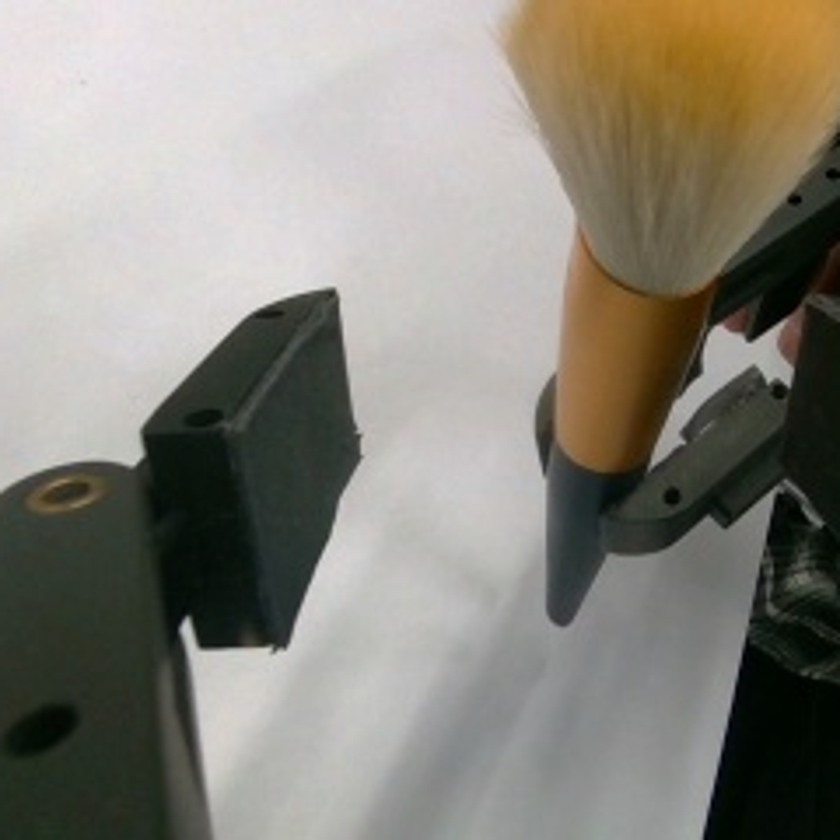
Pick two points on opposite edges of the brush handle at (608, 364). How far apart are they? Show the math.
Real span ≈ 2.0 cm
Edge pixels: (560, 346), (678, 390)
Span in the image = √((678 − 560)² + (390 − 346)²) = 126 px
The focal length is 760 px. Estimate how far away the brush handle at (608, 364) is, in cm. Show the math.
Depth = focal length × real span ÷ span in the image = 760 × 2.0 ÷ 126 = 12.1 cm
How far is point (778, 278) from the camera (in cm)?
17.4
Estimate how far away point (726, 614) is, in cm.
27.5
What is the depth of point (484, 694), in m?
0.209
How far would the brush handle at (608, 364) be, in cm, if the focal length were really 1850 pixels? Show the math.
Depth = focal length × real span ÷ span in the image = 1850 × 2.0 ÷ 126 = 29.4 cm
